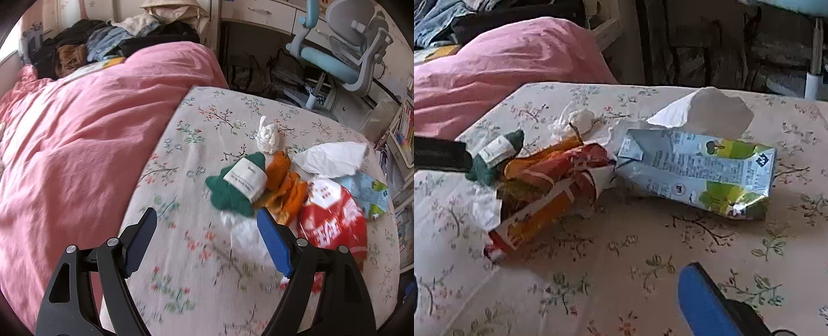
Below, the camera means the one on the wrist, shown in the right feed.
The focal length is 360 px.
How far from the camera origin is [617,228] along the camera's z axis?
0.267 m

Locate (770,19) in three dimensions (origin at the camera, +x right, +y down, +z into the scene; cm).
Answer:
(64.2, -59.8, 128.2)

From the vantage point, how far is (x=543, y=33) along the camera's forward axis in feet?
2.134

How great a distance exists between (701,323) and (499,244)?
0.165 m

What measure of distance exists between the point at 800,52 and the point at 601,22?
0.794 m

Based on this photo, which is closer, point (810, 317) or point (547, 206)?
point (810, 317)

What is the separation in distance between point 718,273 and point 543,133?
259mm

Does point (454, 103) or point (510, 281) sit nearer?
point (510, 281)

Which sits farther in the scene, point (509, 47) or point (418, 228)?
point (509, 47)

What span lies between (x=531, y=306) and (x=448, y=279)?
72 mm

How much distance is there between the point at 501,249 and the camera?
0.227m

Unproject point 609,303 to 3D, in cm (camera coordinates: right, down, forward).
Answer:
(-0.5, 8.4, 21.1)

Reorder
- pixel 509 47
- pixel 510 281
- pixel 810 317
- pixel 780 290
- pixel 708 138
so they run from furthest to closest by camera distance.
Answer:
1. pixel 509 47
2. pixel 708 138
3. pixel 510 281
4. pixel 780 290
5. pixel 810 317

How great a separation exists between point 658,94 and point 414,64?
1.886 feet

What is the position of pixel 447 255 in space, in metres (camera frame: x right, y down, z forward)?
(-0.135, 0.070, 0.250)

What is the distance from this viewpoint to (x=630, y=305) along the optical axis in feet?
0.684

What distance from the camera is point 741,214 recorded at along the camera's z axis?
9.55 inches

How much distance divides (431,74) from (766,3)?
0.708 metres

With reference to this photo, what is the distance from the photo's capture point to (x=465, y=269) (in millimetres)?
238

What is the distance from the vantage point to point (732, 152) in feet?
0.847

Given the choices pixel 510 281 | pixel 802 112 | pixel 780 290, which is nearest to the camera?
pixel 780 290

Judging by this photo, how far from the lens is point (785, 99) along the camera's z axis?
41.0 cm

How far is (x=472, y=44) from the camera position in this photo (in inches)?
26.16
